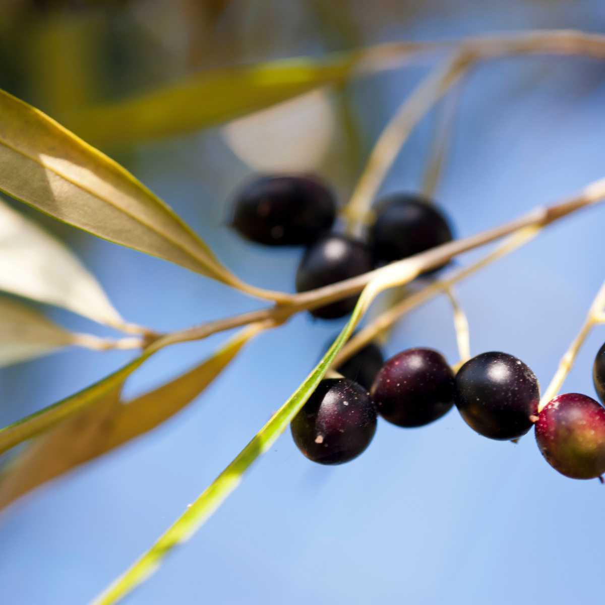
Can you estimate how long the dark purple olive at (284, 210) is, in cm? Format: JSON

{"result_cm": 1.5}

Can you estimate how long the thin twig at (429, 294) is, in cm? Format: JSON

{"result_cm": 3.1}

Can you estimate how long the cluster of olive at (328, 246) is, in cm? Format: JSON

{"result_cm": 3.1}

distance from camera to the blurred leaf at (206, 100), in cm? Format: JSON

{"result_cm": 21.0}

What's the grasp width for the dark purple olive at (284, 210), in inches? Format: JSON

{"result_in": 0.4}

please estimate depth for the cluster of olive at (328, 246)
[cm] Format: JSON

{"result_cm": 17.1}

